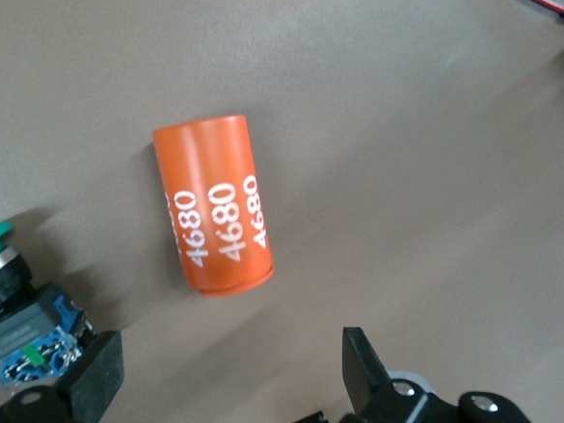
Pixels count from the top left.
From the wrist cam's viewpoint, getting the tool on the orange cylinder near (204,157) means going up.
For the fingertips to be even with the orange cylinder, the arm must advance 0.008 metres.
The sideways correction needed to align the end effector with the orange cylinder is 0.013 metres left.
